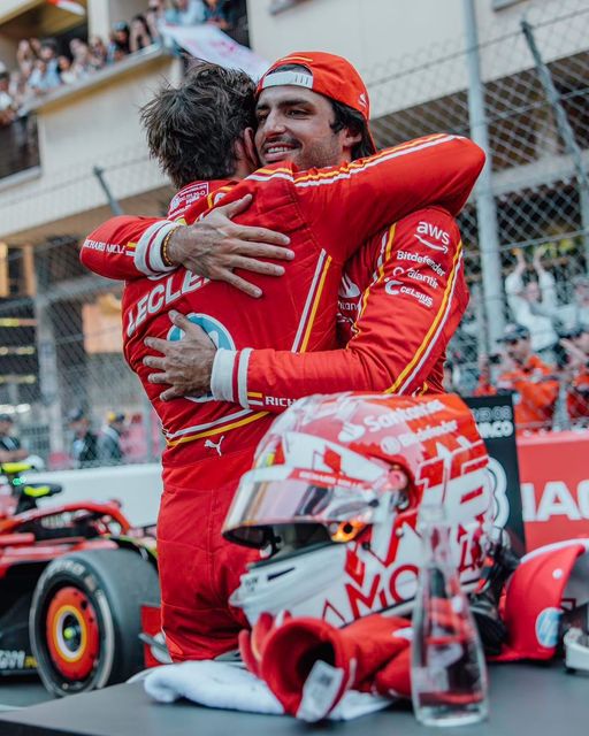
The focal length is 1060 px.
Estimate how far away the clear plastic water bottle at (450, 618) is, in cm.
127.0
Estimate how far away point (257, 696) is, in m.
1.442
